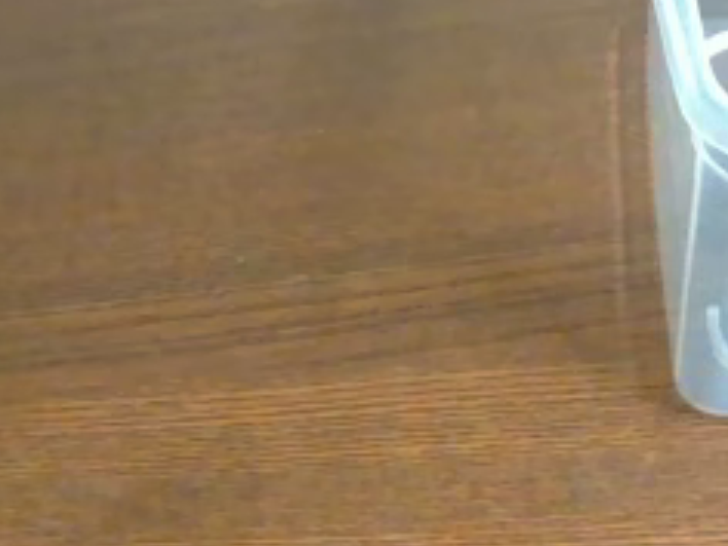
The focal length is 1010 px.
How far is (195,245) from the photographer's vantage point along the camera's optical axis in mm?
306

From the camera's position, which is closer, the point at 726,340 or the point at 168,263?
the point at 726,340

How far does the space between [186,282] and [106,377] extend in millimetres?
38

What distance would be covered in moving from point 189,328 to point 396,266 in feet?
0.203

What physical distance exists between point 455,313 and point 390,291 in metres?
0.020

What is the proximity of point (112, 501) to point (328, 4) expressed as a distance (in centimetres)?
21.4

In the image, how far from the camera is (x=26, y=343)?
28.6cm

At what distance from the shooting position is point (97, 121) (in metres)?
0.351

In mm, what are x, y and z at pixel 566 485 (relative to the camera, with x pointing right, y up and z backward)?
(47, -50, -240)

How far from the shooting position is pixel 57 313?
29.3 cm

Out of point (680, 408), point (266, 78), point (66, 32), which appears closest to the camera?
point (680, 408)

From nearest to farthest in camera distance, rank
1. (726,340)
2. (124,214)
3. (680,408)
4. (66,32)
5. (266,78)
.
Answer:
(726,340) → (680,408) → (124,214) → (266,78) → (66,32)

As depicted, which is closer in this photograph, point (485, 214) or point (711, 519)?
point (711, 519)

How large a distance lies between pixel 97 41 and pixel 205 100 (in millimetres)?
65

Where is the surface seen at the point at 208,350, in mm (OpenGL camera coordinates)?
(-44, -22, -277)

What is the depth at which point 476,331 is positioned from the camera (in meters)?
0.273

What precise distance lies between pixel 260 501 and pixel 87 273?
3.94 inches

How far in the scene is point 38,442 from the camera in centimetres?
26.3

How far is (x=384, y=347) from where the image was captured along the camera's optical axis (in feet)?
0.893

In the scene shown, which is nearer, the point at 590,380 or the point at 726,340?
the point at 726,340

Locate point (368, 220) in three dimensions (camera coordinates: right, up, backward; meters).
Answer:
(0.001, 0.016, -0.305)

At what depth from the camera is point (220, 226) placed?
31.0 cm

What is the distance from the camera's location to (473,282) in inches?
11.18
